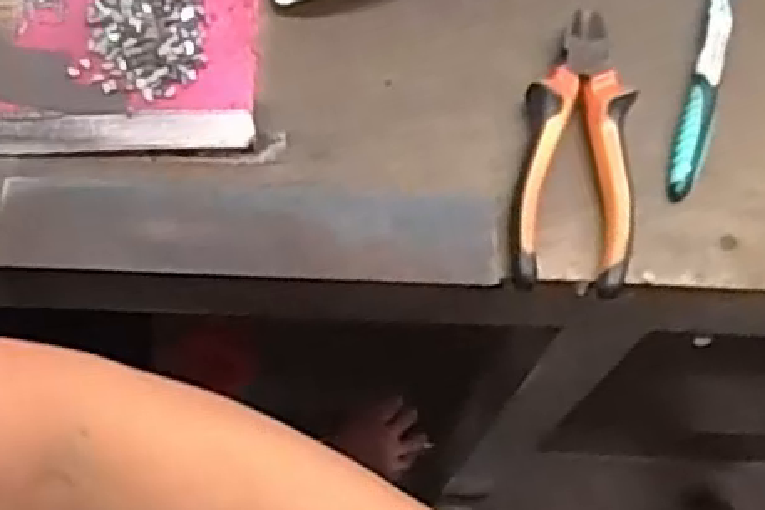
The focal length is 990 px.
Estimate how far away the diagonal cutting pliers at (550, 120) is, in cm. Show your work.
Edges: (561, 38), (537, 276)
Real span across the line of sight ~ 11.9 cm
Span in pixels = sqrt((561 - 537)**2 + (276 - 38)**2) = 239 px
Depth = focal length * real span / span in pixels = 990 * 11.9 / 239 = 49.3 cm
